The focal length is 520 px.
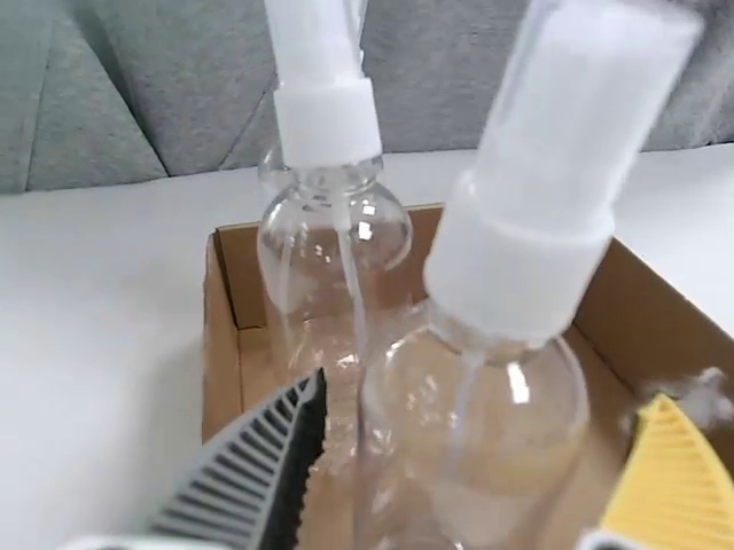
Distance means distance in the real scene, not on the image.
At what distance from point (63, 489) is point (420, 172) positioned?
25.2 cm

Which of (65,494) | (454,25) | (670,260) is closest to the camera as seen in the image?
(65,494)

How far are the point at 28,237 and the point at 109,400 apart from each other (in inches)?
4.85

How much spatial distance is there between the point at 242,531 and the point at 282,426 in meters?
0.021

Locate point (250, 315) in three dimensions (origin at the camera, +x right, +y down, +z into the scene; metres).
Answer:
(-0.044, 0.019, 0.217)

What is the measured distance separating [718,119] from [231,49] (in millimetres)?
354

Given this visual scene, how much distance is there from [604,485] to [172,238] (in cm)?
21.6

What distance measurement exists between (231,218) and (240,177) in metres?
0.043

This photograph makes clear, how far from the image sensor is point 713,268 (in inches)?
9.67

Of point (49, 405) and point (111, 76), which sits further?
point (111, 76)

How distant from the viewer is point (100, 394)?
7.51 inches

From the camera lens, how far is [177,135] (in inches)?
12.86

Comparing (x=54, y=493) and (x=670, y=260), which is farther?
(x=670, y=260)

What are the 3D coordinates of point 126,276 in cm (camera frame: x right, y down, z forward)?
(-10.6, 0.3, 24.2)

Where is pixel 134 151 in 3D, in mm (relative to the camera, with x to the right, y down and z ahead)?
(-134, -71, 317)

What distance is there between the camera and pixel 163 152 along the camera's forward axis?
0.335 metres

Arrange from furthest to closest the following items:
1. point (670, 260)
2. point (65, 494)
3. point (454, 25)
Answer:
point (454, 25)
point (670, 260)
point (65, 494)

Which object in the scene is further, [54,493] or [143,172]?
[143,172]

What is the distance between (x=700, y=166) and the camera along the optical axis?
1.057ft

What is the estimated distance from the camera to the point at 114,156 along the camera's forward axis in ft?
1.029

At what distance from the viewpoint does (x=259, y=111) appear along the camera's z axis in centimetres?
32.6

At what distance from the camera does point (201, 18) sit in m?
0.296

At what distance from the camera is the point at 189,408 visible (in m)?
0.188
